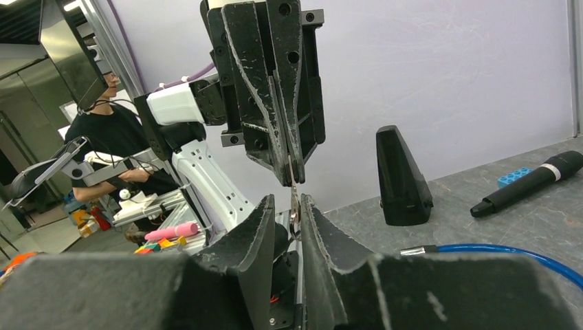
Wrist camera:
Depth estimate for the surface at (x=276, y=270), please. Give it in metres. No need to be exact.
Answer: Approx. 0.54 m
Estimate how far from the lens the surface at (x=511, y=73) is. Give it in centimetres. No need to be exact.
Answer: Approx. 70 cm
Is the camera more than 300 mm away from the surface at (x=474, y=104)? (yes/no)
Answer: Yes
